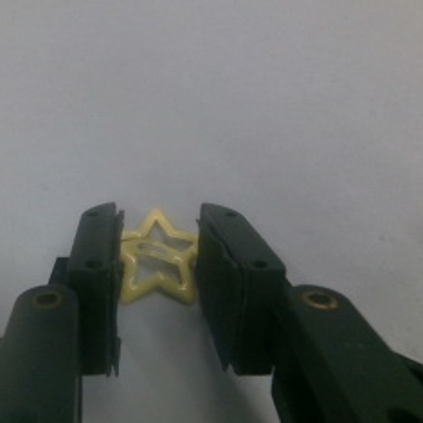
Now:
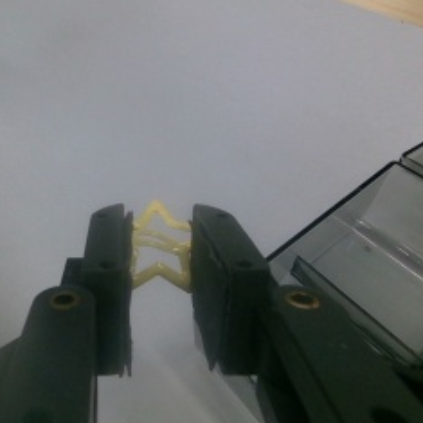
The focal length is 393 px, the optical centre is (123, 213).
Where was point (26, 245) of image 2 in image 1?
[172, 77]
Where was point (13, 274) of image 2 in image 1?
[158, 112]
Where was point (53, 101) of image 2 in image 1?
out of view
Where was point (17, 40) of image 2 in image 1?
out of view
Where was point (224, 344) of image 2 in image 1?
on the gripper
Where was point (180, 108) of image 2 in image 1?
out of view
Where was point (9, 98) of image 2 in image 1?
out of view
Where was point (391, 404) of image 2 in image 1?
on the gripper
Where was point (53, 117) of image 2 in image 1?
out of view
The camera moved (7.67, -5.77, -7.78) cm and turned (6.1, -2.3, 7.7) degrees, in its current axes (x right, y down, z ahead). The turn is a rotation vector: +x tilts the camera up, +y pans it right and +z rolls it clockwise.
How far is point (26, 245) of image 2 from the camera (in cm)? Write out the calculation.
Match in image 1: (172, 77)
Lens distortion: small
Corrected for the turn = (172, 77) rotated by (-6.1, 2.3, -7.7) degrees = (171, 116)
Parallax in x = 171 - 26 = 145 px
Pixels from centre = 171 - 123 = 48 px
Depth = (focal length * move right - pixels from centre * move ahead) / parallax = (393 * 7.67 - 48 * (-7.78)) / 145 = (3014.31 - (-373.44)) / 145 = 3387.75 / 145 = 23.4 cm
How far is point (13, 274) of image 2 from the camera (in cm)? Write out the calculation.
Match in image 1: (158, 112)
Lens distortion: small
Corrected for the turn = (158, 112) rotated by (-6.1, 2.3, -7.7) degrees = (162, 150)
Parallax in x = 162 - 13 = 149 px
Pixels from centre = 162 - 123 = 39 px
Depth = (focal length * move right - pixels from centre * move ahead) / parallax = (393 * 7.67 - 39 * (-7.78)) / 149 = (3014.31 - (-303.42)) / 149 = 3317.73 / 149 = 22.3 cm
